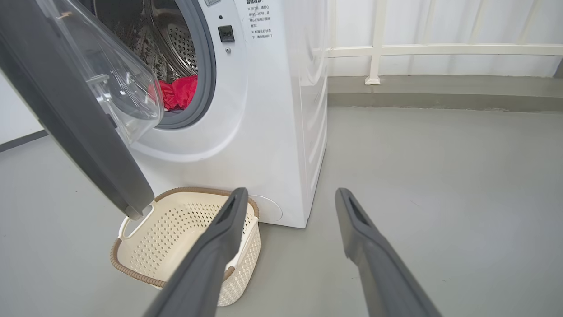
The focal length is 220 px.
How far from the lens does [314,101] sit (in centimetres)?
53.9

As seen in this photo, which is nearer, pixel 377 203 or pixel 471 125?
pixel 377 203

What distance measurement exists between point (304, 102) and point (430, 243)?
471mm

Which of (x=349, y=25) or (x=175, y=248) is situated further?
(x=349, y=25)

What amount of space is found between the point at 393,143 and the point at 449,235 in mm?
439

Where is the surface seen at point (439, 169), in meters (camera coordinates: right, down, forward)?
(0.540, 0.036, 0.740)

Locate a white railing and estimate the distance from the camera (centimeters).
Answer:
(447, 50), 106.8 centimeters

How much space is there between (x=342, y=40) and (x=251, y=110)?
3.548ft

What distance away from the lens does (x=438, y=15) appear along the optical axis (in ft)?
3.382

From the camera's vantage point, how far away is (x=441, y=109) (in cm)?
106.9

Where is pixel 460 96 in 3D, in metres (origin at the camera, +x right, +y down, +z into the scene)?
(0.825, -0.288, 1.010)

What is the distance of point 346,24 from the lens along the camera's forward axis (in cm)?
119.8

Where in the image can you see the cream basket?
(175,226)

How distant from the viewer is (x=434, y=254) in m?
0.503

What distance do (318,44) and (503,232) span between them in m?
0.664

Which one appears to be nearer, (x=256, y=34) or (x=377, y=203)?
(x=256, y=34)

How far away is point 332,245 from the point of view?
55.8 cm

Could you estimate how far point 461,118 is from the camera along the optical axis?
3.233ft

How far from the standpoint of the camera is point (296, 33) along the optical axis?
35.9cm
